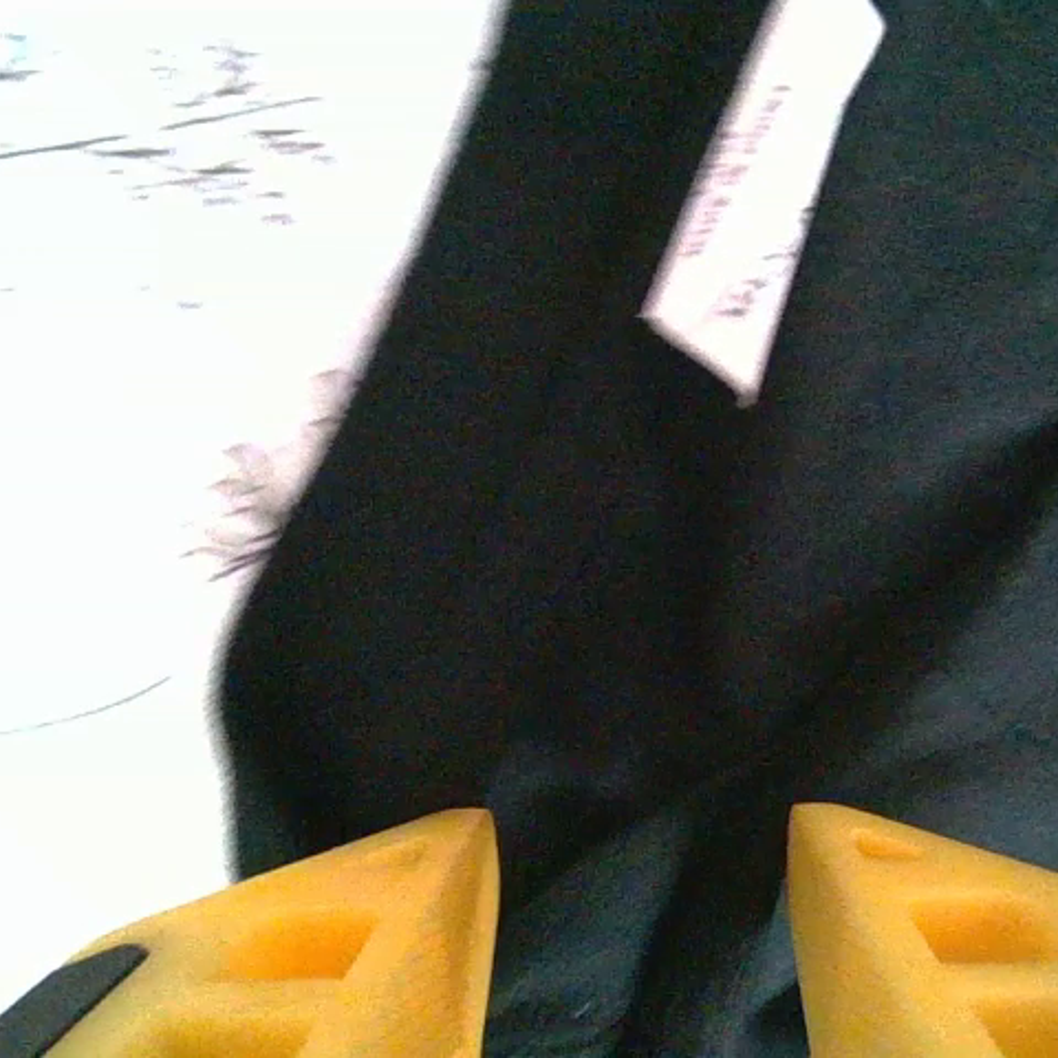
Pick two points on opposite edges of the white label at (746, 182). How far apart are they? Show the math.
Real size ≈ 1.3 cm
Opposite edges: (702, 167), (815, 206)
Size in the image = √((815 − 702)² + (206 − 167)²) = 120 px
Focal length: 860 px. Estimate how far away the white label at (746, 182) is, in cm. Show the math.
Depth = focal length × real size ÷ size in the image = 860 × 1.3 ÷ 120 = 9.3 cm
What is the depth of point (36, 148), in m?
0.075
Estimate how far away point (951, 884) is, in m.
0.071
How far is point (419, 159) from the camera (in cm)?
8.3
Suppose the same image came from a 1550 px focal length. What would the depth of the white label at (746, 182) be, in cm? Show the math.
Depth = focal length × real size ÷ size in the image = 1550 × 1.3 ÷ 120 = 16.8 cm
